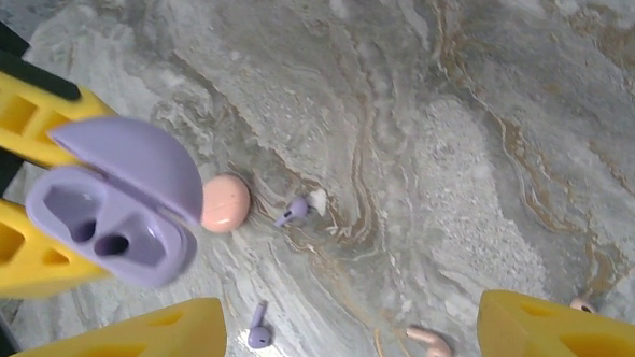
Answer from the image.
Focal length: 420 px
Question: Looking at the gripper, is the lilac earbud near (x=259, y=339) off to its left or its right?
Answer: Hmm, left.

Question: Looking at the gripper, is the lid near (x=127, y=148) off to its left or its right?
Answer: Hmm, left.

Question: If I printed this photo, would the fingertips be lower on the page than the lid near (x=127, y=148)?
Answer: Yes.

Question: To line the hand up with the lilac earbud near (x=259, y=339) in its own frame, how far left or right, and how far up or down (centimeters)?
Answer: Move 7cm left and 19cm down.

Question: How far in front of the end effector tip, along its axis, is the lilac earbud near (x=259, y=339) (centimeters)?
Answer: Around 16cm forward.

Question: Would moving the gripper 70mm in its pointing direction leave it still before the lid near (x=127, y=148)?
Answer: No.

